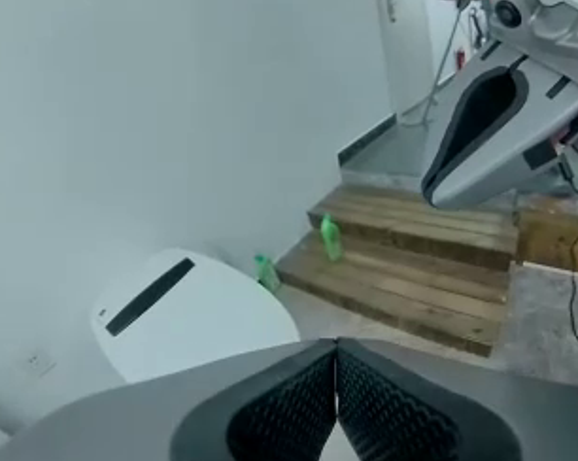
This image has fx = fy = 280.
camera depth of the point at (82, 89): 0.727 metres
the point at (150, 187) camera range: 0.963 metres
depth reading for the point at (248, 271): 1.371 metres
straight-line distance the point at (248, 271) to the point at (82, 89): 0.985 metres
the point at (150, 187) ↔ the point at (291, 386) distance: 1.016 metres
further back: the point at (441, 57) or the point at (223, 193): the point at (441, 57)
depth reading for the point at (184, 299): 0.790 metres
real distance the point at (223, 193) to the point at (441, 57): 3.186 metres
